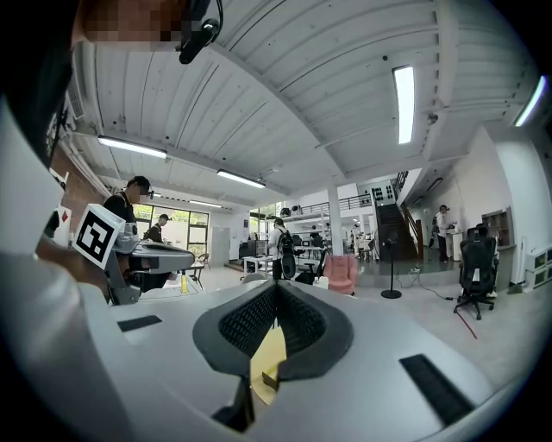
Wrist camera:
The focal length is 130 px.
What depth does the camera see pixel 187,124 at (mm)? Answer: Maybe 1540 mm.
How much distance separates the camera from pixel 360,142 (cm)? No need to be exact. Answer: Approximately 195 cm.
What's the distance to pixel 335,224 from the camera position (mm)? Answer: 3172 mm from the camera.
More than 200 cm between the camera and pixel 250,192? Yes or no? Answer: Yes
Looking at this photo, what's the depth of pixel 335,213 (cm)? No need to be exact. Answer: Looks like 319 cm.
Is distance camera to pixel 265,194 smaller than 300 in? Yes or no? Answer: Yes
